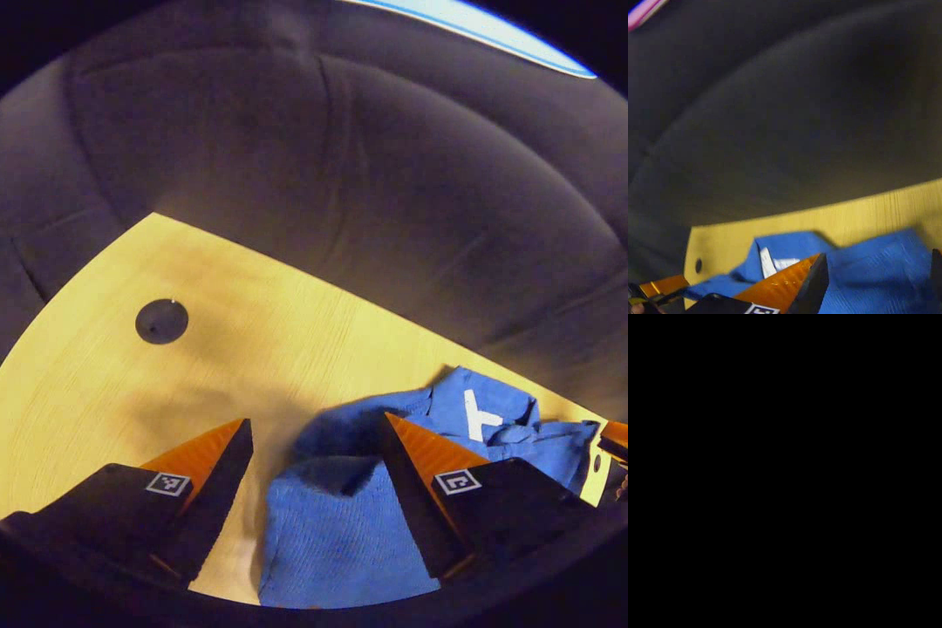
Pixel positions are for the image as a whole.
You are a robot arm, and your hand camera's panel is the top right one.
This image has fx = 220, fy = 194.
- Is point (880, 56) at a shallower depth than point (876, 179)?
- Yes.
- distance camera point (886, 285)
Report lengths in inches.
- Approx. 6.6 inches.
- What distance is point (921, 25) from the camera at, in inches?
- Approx. 3.2 inches.
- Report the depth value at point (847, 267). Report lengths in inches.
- Approx. 8.6 inches.
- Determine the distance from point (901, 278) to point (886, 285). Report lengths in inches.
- Approx. 0.7 inches.
